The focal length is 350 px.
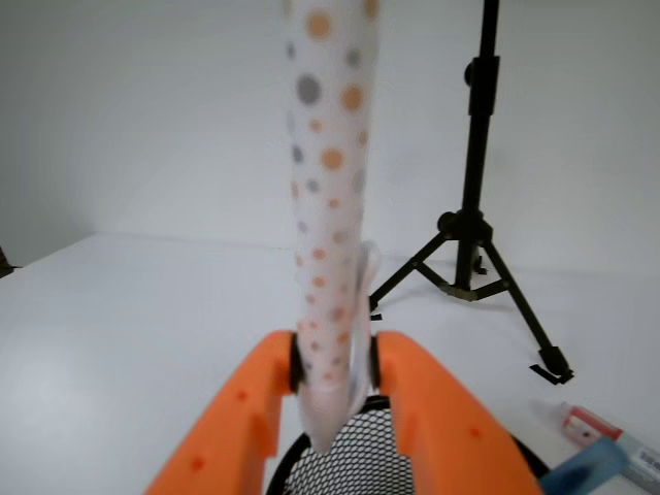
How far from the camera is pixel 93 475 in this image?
21.8cm

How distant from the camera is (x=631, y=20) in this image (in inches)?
11.48

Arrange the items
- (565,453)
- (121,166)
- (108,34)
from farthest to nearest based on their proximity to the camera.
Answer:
1. (121,166)
2. (108,34)
3. (565,453)

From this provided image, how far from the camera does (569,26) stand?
306 millimetres

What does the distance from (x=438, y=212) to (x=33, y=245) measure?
0.719 m

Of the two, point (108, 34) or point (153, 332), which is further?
point (108, 34)

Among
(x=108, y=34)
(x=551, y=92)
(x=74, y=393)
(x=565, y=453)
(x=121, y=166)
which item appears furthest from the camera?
(x=121, y=166)

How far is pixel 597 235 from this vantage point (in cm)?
37.3

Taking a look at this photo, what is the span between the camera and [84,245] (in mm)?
543

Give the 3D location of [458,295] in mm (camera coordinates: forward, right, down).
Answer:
(329, 109, 39)

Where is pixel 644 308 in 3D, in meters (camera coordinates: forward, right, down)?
(0.330, 0.286, 0.052)

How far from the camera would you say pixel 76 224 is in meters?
0.586

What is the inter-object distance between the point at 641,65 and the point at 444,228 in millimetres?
225

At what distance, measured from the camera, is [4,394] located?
0.922 feet

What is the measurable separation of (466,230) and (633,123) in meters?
0.195

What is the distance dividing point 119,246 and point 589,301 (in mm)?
609

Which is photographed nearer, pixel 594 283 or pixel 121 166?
pixel 594 283

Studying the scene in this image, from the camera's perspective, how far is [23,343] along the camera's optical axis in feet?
1.111

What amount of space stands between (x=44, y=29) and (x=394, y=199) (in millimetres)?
509

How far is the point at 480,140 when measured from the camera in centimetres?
26.7

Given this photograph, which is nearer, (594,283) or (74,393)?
(74,393)

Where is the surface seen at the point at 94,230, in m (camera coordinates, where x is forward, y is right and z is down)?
(0.580, -0.407, -0.038)

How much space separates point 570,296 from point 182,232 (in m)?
0.506
